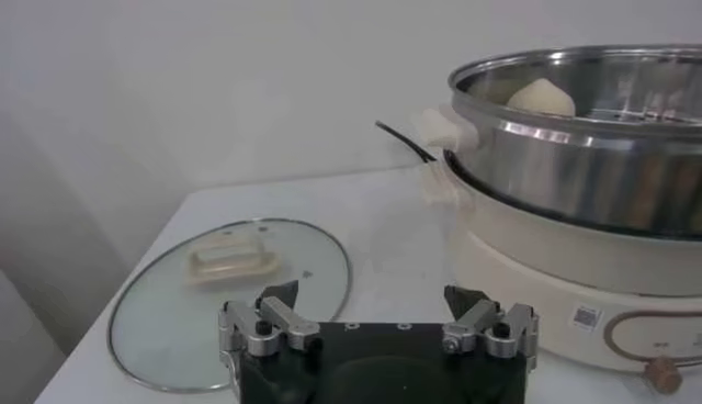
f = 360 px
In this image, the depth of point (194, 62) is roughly 55.0 cm.
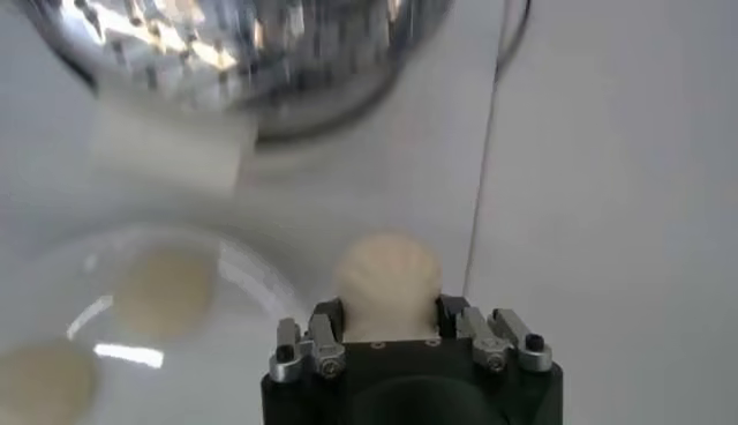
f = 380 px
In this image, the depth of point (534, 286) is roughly 52.8 cm.
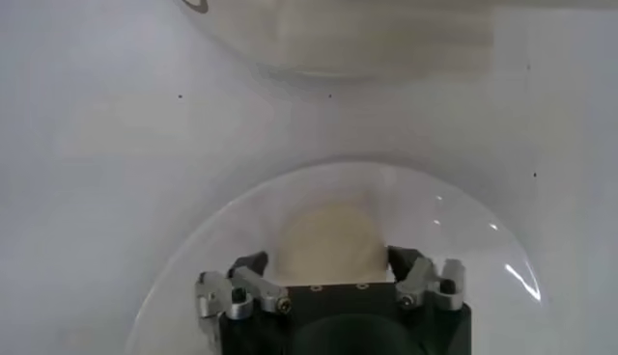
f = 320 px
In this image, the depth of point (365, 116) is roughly 24.9 cm.
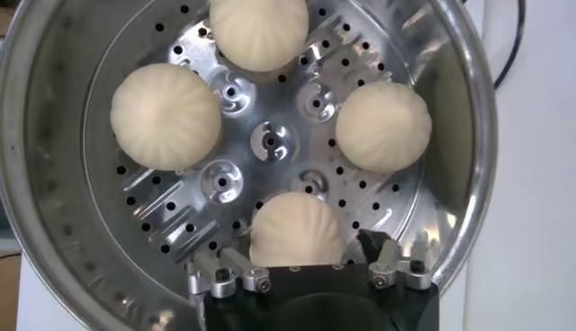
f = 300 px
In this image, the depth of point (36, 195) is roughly 16.5 cm.
